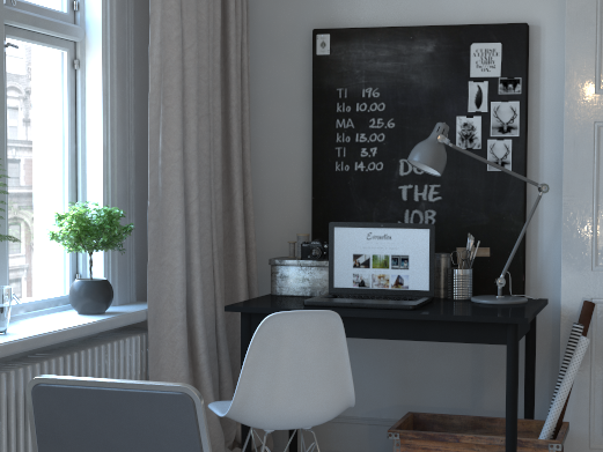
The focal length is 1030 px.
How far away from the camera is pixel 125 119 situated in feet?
13.4

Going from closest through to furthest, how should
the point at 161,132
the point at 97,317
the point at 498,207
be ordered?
1. the point at 97,317
2. the point at 161,132
3. the point at 498,207

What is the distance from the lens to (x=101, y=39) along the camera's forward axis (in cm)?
396

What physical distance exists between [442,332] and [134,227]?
1306mm

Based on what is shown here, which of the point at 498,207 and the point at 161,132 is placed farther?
the point at 498,207

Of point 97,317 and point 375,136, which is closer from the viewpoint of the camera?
point 97,317

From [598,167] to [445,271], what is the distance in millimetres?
759

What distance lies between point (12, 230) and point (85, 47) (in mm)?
776

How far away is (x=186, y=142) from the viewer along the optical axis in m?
4.05

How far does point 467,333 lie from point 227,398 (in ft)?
3.78

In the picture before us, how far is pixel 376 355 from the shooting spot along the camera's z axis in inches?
180

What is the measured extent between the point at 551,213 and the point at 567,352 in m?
0.64

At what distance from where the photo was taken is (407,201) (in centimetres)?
443

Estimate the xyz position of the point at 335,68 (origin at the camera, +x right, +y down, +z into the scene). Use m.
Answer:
(0.15, -0.69, 4.53)

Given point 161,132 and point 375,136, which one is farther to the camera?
point 375,136

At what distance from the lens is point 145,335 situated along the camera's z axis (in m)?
4.00

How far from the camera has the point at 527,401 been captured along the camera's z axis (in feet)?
13.5

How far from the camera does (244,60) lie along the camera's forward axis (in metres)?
4.57

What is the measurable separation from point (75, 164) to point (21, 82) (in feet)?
1.34

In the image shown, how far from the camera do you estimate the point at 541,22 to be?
168 inches

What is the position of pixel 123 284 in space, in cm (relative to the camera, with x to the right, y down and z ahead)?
(-69, 23, 409)

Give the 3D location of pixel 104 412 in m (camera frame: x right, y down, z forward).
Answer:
(-0.43, 0.41, 2.29)

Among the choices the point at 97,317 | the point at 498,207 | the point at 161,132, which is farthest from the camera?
the point at 498,207
